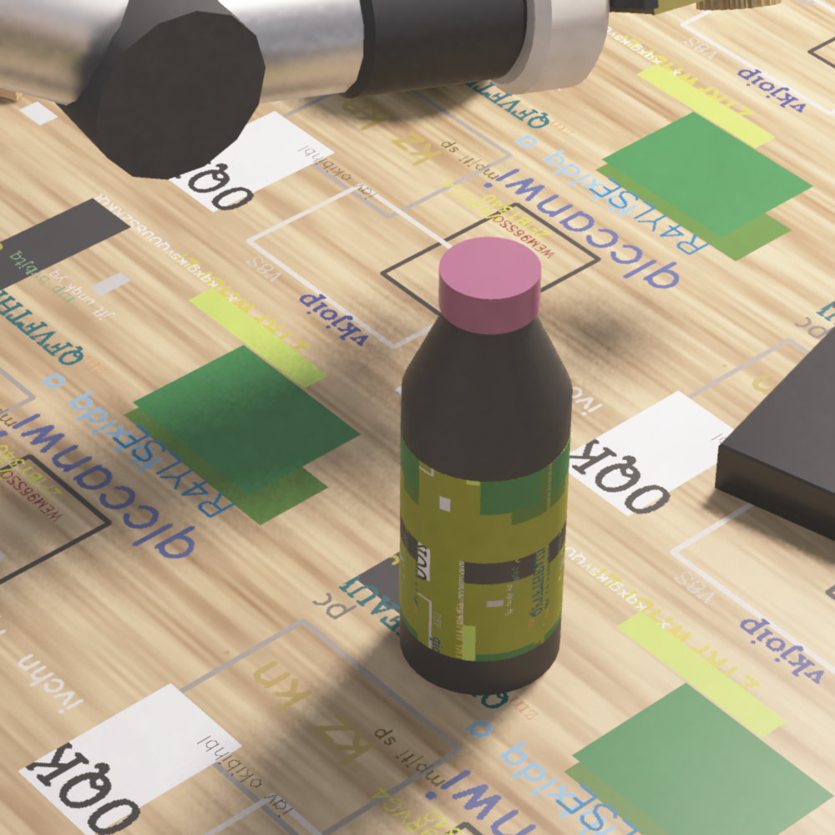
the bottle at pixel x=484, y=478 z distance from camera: 99.0 cm
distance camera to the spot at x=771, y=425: 111.9 cm
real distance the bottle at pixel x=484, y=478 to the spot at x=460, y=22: 16.5 cm
